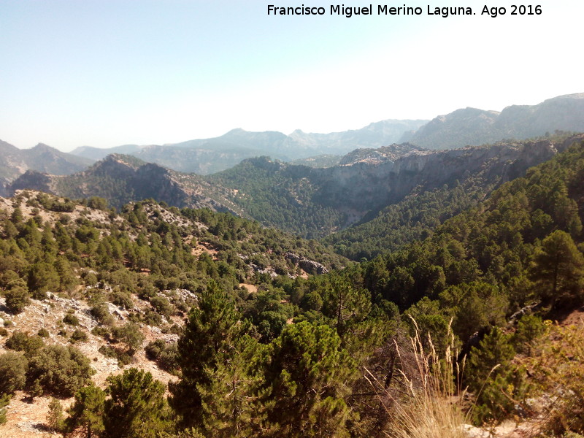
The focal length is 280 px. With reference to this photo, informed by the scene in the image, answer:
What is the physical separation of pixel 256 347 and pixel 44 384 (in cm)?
1875

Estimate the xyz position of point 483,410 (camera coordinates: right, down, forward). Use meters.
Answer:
(9.43, 9.43, 13.83)

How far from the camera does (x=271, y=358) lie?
47.6ft

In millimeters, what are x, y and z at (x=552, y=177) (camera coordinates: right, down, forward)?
(66336, -10699, 71625)

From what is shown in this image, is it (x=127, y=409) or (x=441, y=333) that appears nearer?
(x=127, y=409)

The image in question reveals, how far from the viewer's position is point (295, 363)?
45.1 feet

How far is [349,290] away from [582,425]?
55.4 ft

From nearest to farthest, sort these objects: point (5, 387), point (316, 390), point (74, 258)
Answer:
point (316, 390), point (5, 387), point (74, 258)

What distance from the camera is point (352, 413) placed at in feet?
47.3

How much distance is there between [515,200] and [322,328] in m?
78.4

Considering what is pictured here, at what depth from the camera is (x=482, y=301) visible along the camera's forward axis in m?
29.6

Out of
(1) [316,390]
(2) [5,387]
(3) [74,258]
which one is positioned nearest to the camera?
(1) [316,390]

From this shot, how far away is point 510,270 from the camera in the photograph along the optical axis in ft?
152

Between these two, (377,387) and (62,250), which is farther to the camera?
(62,250)

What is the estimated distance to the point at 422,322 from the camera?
22578 mm

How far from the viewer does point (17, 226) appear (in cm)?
5597

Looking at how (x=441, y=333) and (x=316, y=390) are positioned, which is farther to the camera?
(x=441, y=333)

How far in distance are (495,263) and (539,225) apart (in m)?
13.2

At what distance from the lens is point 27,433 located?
658 inches

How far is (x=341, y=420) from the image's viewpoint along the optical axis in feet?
40.7

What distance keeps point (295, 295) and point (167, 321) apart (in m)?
30.5

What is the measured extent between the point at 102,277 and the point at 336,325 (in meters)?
39.7

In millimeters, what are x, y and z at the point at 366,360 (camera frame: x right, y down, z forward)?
(4899, 9339, 18578)
